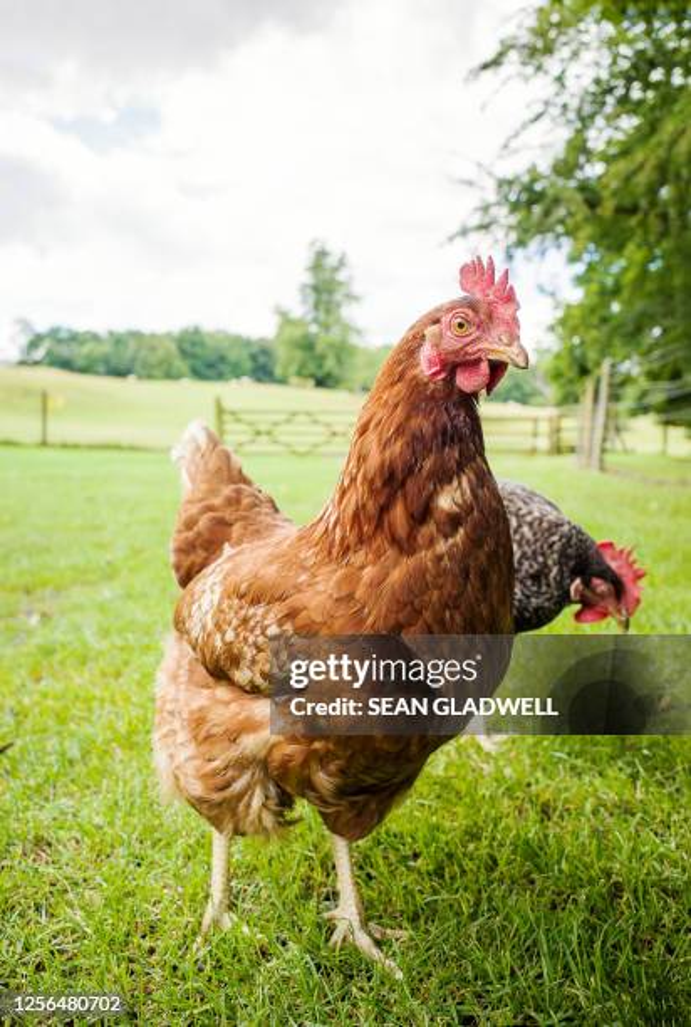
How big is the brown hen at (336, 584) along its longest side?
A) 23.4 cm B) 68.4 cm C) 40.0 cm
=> C
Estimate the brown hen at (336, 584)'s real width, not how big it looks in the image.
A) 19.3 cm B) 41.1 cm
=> A
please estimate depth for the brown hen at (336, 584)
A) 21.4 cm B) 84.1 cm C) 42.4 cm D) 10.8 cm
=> C
